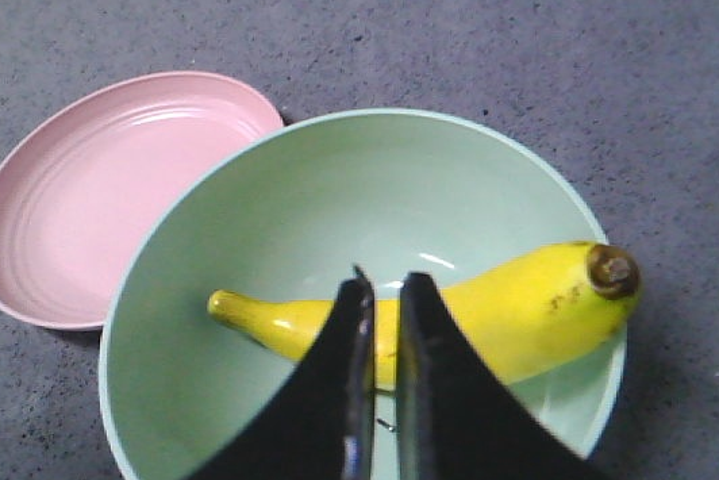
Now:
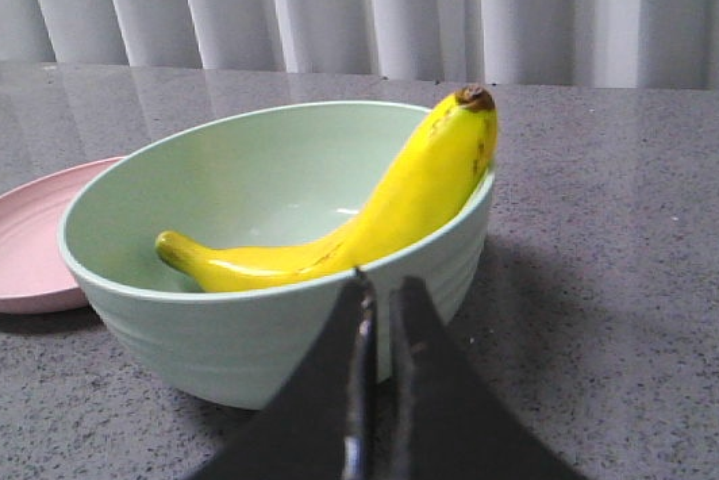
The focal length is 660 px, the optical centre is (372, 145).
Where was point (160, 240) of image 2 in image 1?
[212, 303]
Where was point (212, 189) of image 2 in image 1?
[262, 211]
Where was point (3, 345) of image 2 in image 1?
[63, 358]
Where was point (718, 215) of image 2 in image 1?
out of view
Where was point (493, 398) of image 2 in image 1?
on the gripper
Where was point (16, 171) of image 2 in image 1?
[36, 57]
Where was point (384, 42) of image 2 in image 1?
out of view
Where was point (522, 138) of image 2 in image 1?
[621, 51]
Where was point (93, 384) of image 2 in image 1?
hidden
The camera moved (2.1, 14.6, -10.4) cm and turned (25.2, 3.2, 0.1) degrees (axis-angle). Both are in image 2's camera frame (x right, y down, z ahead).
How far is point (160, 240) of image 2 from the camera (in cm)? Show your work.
In image 1: (212, 303)
Lens distortion: small
Without the rotation = (212, 303) rotated by (-25.2, -3.2, -0.1) degrees = (127, 681)
Shift in y = 681 - 240 = 441 px
Pixels from centre = 681 - 145 = 536 px
Depth = (focal length * move down - pixels from centre * move ahead) / shift = (660 * 14.6 - 536 * (-10.4)) / 441 = (9636 - (-5574.4)) / 441 = 15210.4 / 441 = 34.5 cm
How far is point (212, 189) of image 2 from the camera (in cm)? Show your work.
In image 1: (262, 211)
Lens distortion: small
Without the rotation = (262, 211) rotated by (-25.2, -3.2, -0.1) degrees = (203, 544)
Shift in y = 544 - 189 = 355 px
Pixels from centre = 544 - 145 = 399 px
Depth = (focal length * move down - pixels from centre * move ahead) / shift = (660 * 14.6 - 399 * (-10.4)) / 355 = (9636 - (-4149.6)) / 355 = 13785.6 / 355 = 38.8 cm
